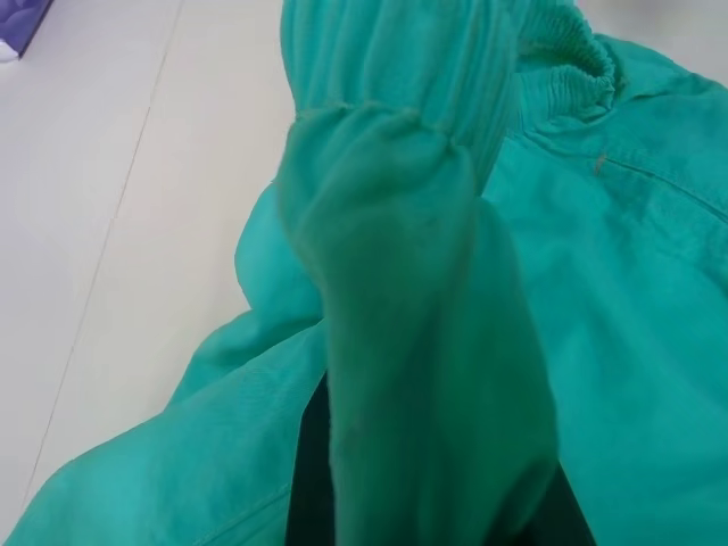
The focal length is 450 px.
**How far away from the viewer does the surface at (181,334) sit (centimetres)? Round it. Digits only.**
22

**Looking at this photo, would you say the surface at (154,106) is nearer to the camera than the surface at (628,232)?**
Nope.

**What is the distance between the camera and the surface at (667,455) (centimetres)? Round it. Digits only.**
14

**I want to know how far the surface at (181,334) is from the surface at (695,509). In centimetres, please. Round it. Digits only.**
22

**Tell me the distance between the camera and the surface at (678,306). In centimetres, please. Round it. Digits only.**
15

